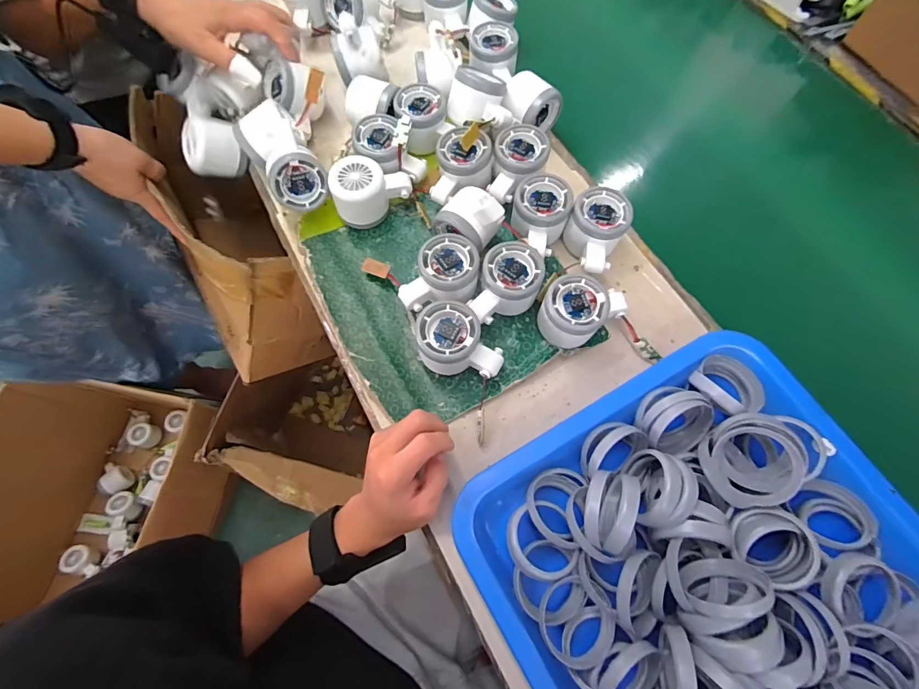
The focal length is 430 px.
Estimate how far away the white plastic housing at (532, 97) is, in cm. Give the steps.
Edges: (506, 81), (557, 117)
True size ≈ 7.4 cm
Size in pixels = √((557 − 506)² + (117 − 81)²) = 62 px
Distance = focal length × true size / size in pixels = 430 × 7.4 / 62 = 51.3 cm
